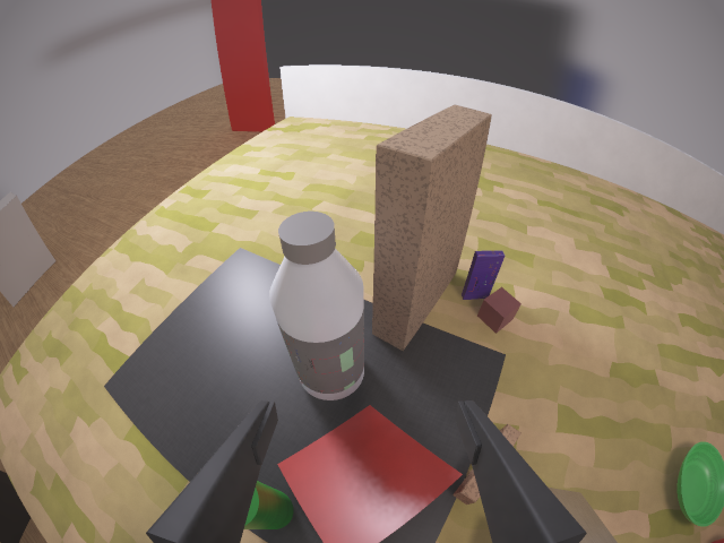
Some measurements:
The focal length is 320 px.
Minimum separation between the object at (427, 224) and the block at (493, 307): 0.045 m
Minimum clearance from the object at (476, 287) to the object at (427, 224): 0.018 m
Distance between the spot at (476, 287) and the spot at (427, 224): 0.159 m
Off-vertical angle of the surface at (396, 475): 58 deg
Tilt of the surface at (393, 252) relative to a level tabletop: 90 deg
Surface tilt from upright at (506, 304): 90 deg
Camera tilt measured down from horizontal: 45 deg
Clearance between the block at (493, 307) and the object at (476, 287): 0.009 m
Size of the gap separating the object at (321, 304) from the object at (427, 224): 0.024 m
